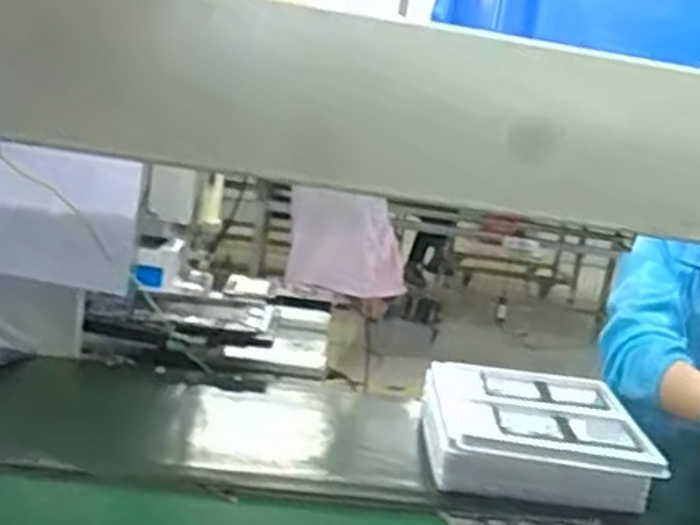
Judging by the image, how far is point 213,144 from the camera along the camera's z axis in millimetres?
276

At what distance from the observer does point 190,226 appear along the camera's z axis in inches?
62.39

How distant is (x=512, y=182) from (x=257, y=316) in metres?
1.191

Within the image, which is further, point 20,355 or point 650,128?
point 20,355

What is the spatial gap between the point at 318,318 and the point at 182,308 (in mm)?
317

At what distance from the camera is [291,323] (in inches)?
64.13

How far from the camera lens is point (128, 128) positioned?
28.4 centimetres

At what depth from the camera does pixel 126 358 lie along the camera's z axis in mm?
1330

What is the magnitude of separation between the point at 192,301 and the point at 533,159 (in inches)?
49.68

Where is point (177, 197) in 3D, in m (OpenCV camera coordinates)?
(-0.283, -0.107, 1.543)

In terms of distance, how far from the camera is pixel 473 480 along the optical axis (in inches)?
39.18

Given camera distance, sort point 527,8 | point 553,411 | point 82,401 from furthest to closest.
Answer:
point 82,401
point 553,411
point 527,8

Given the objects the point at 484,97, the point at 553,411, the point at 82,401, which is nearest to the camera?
the point at 484,97

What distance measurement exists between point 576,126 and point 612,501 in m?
0.818

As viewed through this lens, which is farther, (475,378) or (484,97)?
(475,378)

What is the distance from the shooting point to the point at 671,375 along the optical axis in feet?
3.745

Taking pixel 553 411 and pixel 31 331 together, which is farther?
pixel 31 331

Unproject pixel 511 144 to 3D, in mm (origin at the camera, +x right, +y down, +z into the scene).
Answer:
(47, -34, 263)

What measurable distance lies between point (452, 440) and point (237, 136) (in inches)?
30.85

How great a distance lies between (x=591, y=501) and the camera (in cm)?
97.9

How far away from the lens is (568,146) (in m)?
0.262

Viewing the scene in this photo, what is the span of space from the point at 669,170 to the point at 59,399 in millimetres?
1104

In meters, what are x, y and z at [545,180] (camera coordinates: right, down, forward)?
(0.058, -0.024, 0.268)
